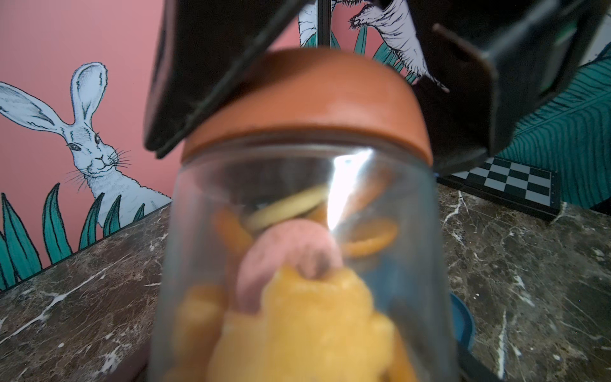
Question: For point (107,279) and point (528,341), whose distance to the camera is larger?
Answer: Point (107,279) lies farther out.

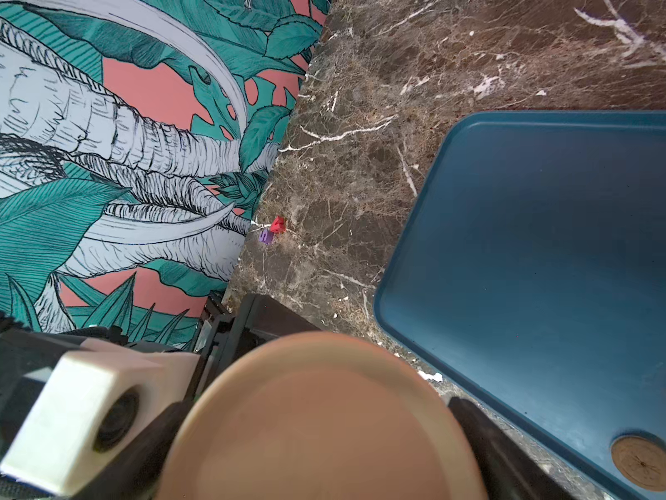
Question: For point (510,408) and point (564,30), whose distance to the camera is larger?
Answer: Point (564,30) lies farther out.

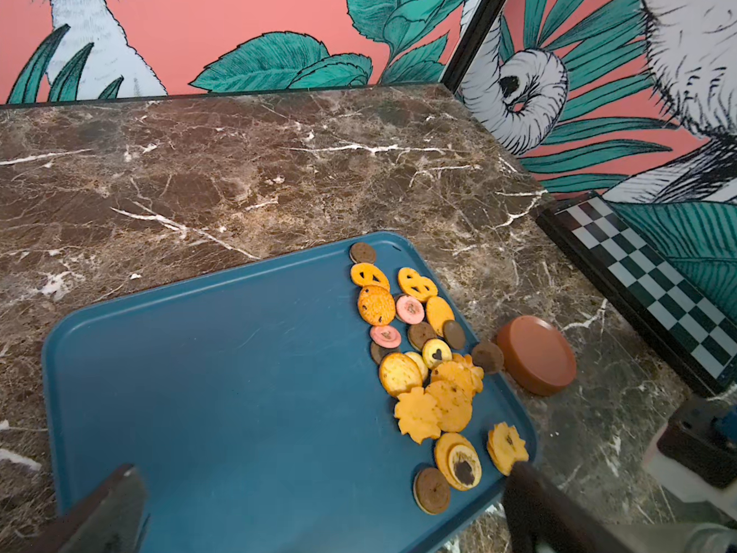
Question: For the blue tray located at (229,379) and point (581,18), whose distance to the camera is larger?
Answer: Point (581,18) lies farther out.

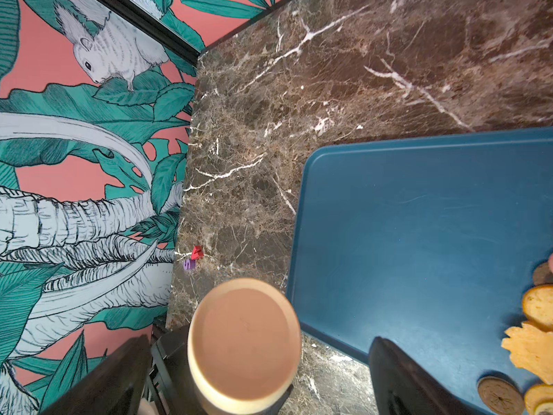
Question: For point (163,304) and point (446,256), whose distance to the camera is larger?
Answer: Point (163,304) lies farther out.

